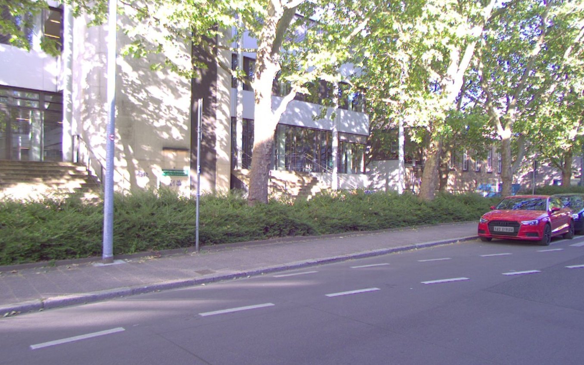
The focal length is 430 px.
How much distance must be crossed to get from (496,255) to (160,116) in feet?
42.6

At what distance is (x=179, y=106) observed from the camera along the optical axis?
702 inches

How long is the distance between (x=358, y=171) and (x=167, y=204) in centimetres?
2626

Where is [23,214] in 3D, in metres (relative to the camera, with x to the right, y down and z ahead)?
(-5.01, 0.58, 7.58)

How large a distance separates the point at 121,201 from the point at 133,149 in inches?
283

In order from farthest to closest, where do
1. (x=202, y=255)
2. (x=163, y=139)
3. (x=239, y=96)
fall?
(x=239, y=96) > (x=163, y=139) > (x=202, y=255)

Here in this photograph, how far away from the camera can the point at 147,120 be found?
16.8 m

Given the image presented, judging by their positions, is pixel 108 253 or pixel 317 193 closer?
pixel 108 253

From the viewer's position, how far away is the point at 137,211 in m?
9.67

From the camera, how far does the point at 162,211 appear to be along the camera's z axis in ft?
31.9

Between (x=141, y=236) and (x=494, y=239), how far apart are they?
35.3ft

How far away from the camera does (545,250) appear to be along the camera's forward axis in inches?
442

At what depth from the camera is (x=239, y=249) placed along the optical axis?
9605 mm

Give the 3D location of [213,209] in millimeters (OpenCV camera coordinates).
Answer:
(-1943, 650, 10443)

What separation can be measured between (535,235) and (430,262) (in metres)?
5.02

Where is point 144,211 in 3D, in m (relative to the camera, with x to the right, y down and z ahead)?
(-3.22, 0.61, 9.12)

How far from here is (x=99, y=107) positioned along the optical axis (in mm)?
15950

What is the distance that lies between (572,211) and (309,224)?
8.79 metres

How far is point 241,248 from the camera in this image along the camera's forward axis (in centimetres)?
977

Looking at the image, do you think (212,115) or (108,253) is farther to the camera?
(212,115)

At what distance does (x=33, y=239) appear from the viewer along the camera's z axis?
23.3 ft

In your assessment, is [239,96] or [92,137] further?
[239,96]

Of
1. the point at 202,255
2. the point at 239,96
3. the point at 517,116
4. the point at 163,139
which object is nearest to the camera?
the point at 202,255
